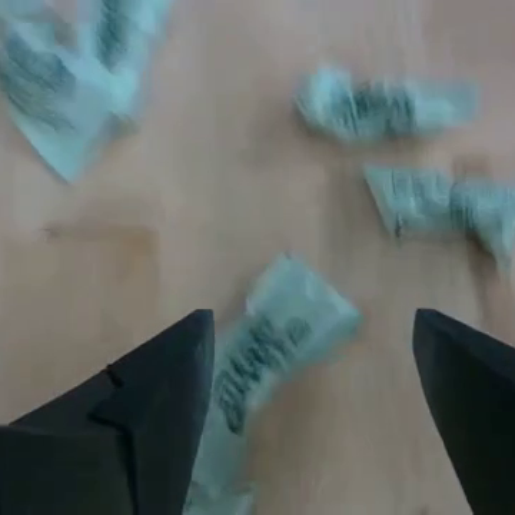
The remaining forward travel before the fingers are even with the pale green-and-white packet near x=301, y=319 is 0.01 m.
